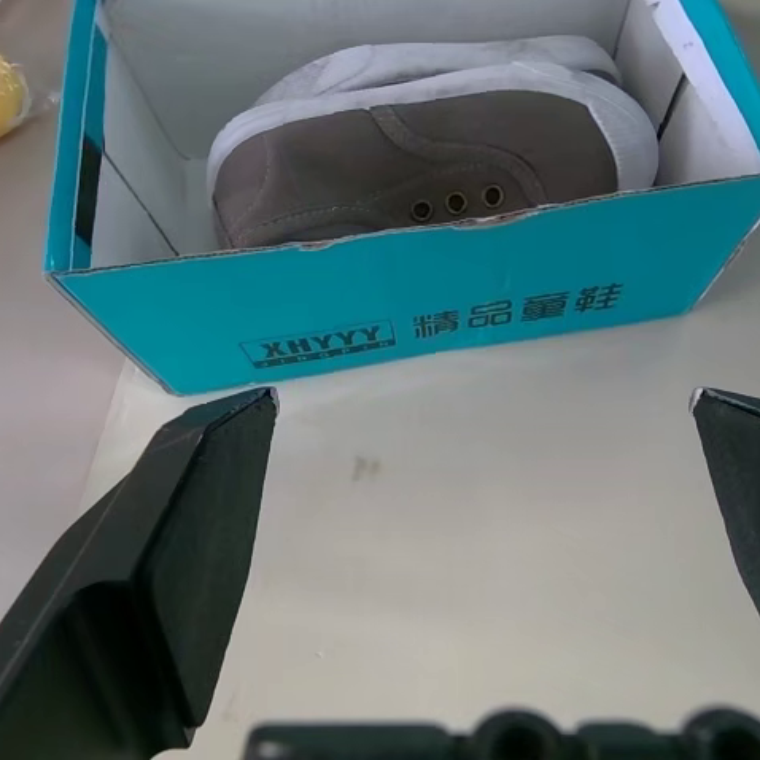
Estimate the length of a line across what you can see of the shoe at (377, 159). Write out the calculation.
Actual size ≈ 14.7 cm
Edge pixels: (210, 187), (645, 116)
Size in the image = √((645 − 210)² + (187 − 116)²) = 441 px
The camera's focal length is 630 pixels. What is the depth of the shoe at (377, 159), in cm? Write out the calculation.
Depth = focal length × actual size ÷ size in the image = 630 × 14.7 ÷ 441 = 21.0 cm
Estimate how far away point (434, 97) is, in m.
0.193
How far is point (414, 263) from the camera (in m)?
0.172
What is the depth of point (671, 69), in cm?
21.8
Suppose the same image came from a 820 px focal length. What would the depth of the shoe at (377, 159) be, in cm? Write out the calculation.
Depth = focal length × actual size ÷ size in the image = 820 × 14.7 ÷ 441 = 27.3 cm
